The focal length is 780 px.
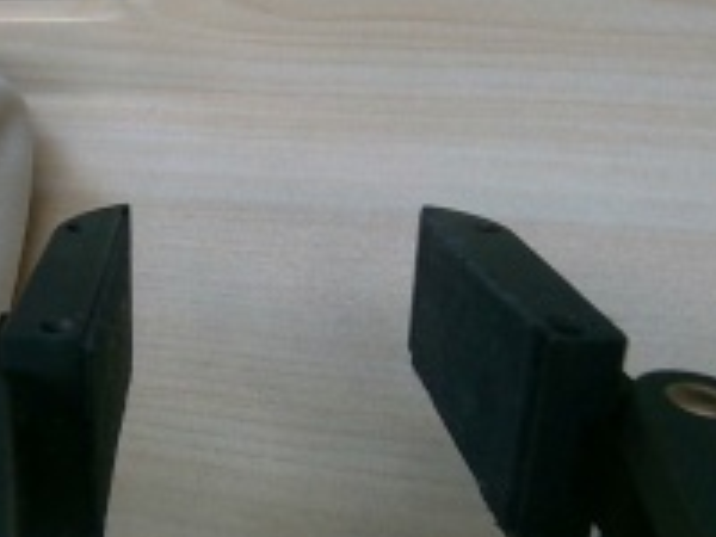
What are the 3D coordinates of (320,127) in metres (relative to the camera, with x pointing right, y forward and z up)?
(-0.008, 0.163, 0.030)

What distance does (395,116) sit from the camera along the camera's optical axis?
162 mm

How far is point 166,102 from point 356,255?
58 mm

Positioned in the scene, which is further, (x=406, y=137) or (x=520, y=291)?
(x=406, y=137)

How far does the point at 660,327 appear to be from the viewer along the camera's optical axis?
0.460ft

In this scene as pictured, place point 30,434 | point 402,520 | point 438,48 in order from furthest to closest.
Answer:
point 438,48 > point 402,520 > point 30,434

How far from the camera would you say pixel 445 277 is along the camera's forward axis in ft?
0.31

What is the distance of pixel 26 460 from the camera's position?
0.07 metres

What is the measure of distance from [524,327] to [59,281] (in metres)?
0.05

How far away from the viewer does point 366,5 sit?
0.574 ft

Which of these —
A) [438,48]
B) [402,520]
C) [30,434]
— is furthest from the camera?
[438,48]

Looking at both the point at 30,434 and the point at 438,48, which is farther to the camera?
the point at 438,48

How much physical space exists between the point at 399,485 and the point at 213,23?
111 millimetres

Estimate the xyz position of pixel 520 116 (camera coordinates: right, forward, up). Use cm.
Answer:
(3.1, 16.0, 3.0)

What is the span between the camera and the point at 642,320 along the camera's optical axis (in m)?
0.14

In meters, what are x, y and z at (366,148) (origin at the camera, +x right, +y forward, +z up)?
(0.001, 0.160, 0.024)

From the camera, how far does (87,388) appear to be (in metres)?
0.07

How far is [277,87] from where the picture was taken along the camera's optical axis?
168 mm

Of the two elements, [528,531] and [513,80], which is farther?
[513,80]

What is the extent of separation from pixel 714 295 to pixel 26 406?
0.377 ft

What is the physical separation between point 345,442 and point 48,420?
72mm

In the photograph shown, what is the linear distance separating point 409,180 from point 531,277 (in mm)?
73

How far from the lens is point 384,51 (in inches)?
6.66
